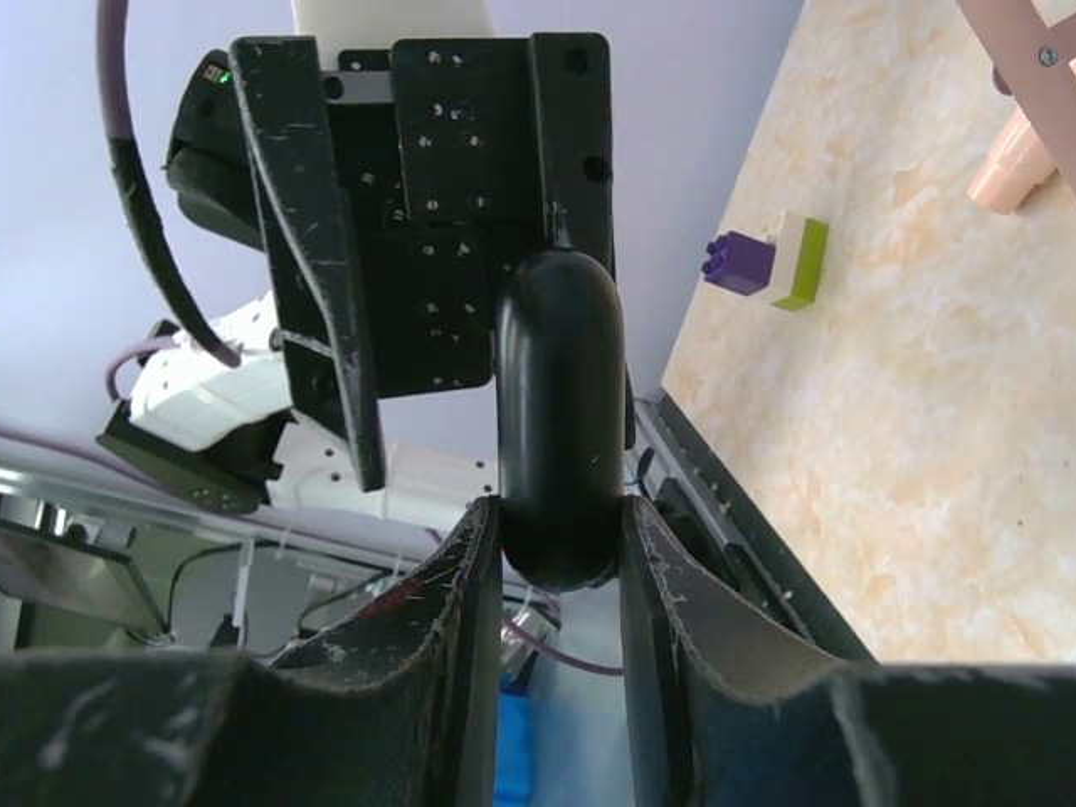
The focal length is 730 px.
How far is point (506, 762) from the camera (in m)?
0.872
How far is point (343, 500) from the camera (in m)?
0.546
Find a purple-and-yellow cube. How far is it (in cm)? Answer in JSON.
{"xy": [769, 261], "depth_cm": 53.7}
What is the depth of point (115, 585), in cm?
81.8
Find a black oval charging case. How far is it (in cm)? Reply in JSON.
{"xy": [559, 406], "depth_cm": 12.7}
